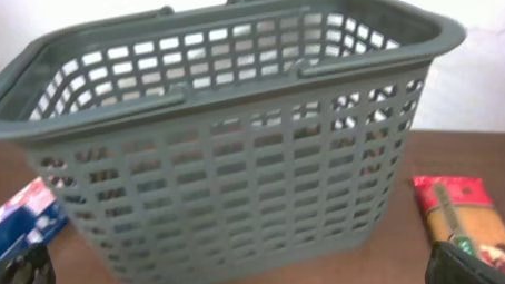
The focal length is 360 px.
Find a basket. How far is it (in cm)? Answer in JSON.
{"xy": [207, 123], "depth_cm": 28.7}
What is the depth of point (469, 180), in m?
0.506
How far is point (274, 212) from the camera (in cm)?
38.7
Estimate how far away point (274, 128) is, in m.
0.310
